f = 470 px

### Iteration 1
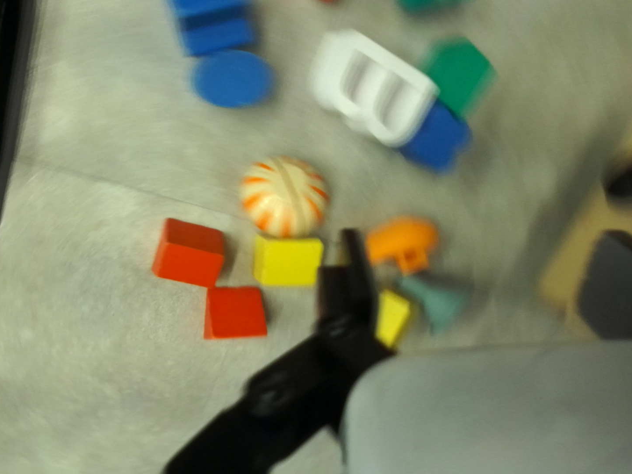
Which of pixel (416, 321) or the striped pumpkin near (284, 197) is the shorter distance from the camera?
The striped pumpkin near (284, 197) is closer to the camera.

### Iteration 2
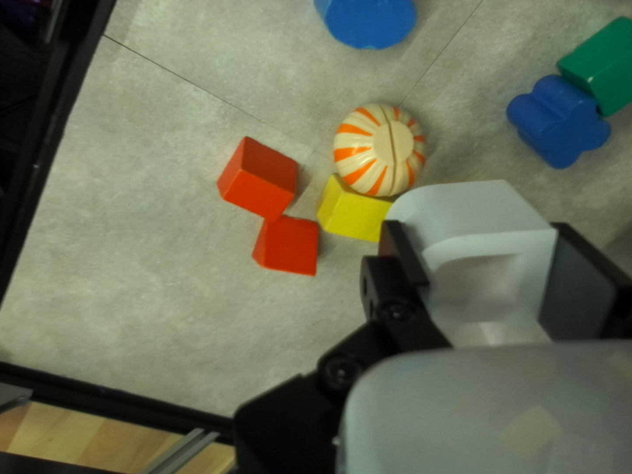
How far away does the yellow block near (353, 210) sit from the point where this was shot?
Roughly 30.3 centimeters from the viewpoint.
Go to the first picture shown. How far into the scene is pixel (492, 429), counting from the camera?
I'd estimate 6.9 centimeters.

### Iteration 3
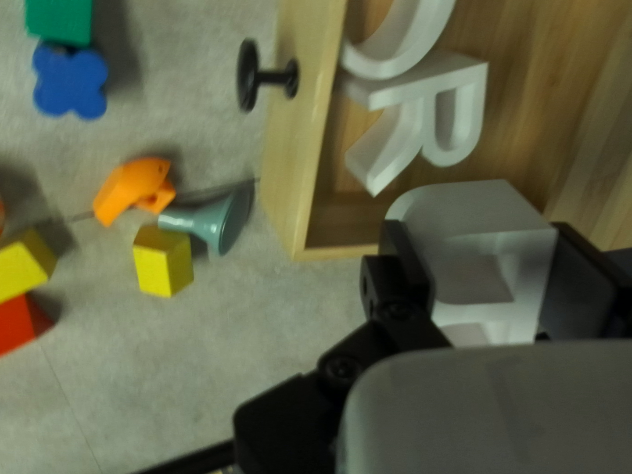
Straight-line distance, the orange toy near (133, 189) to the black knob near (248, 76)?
Around 14.2 centimeters.
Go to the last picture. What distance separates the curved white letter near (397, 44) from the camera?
It's 22.5 centimeters away.
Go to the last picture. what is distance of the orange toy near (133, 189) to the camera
It's roughly 30.2 centimeters from the lens.
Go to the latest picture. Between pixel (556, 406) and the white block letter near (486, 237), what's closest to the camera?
Pixel (556, 406), I think.
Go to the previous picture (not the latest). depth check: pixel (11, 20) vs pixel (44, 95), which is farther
Pixel (44, 95) is farther.
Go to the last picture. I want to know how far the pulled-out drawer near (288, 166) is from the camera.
Roughly 22.7 centimeters.
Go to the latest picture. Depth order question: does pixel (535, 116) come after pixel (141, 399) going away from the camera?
No
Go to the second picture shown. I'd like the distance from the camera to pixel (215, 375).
Roughly 44.4 centimeters from the viewpoint.
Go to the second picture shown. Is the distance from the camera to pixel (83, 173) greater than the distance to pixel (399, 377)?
Yes
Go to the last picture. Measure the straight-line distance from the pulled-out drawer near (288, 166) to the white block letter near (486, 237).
10.7 centimeters
